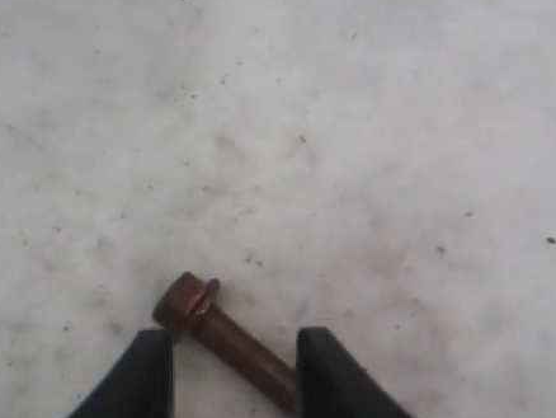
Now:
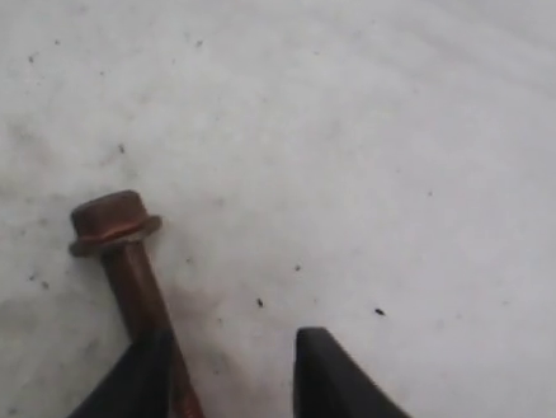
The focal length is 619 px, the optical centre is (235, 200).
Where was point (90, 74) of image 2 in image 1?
[270, 83]
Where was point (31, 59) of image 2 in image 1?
[222, 80]
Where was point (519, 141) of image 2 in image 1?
out of view
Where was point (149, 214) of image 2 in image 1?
moved
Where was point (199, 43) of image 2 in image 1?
[353, 41]
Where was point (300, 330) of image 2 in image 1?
on the gripper
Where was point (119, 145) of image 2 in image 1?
[302, 136]
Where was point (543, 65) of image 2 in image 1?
out of view
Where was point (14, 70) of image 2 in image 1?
[212, 92]
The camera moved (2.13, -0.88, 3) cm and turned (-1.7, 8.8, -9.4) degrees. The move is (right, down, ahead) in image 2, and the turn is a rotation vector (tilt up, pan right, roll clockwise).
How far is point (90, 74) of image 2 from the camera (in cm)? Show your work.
In image 1: (270, 83)
Lens distortion: small
Corrected for the turn = (270, 83) rotated by (1.7, -8.8, 9.4) degrees = (195, 63)
Shift in x = 195 - 90 = 105 px
Pixels from centre = 195 - 235 = -40 px
Depth = (focal length · move right - pixels from centre · move ahead) / shift = (619 · 2.13 - (-40) · 3) / 105 = (1318.47 - (-120)) / 105 = 1438.47 / 105 = 13.7 cm
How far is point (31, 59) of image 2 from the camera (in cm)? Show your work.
In image 1: (222, 80)
Lens distortion: small
Corrected for the turn = (222, 80) rotated by (1.7, -8.8, 9.4) degrees = (148, 51)
Shift in x = 148 - 31 = 117 px
Pixels from centre = 148 - 235 = -87 px
Depth = (focal length · move right - pixels from centre · move ahead) / shift = (619 · 2.13 - (-87) · 3) / 117 = (1318.47 - (-261)) / 117 = 1579.47 / 117 = 13.5 cm
